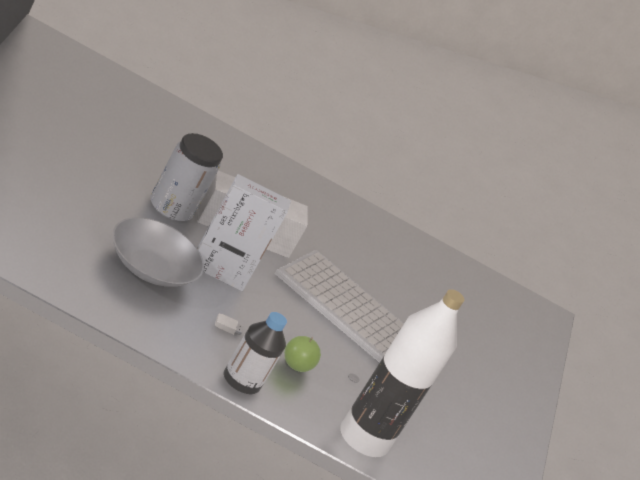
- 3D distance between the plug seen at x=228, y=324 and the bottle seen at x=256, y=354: 16 centimeters
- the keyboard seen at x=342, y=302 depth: 348 centimeters
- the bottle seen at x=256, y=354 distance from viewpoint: 314 centimeters
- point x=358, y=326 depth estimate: 344 centimeters
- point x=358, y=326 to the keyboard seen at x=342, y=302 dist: 6 centimeters
